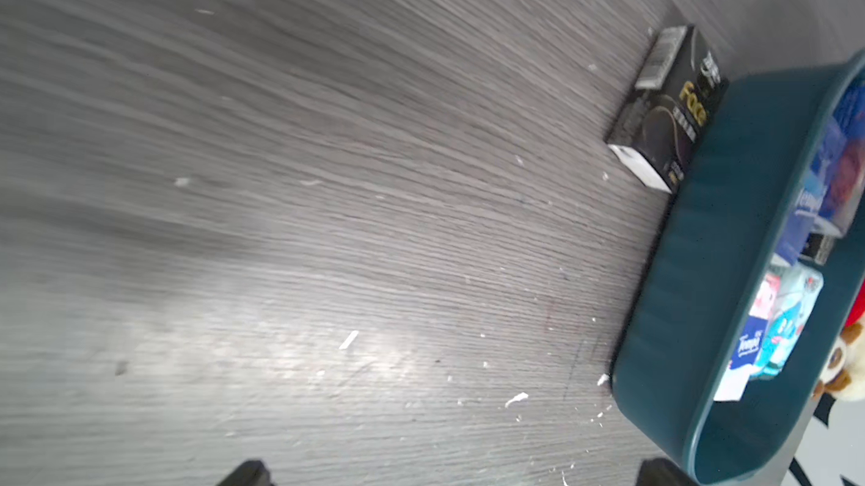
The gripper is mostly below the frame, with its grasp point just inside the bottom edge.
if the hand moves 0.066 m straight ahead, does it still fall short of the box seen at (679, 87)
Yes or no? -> yes
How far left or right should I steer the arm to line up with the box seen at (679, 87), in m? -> right 0.112 m
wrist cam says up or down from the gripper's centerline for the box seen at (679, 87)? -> up
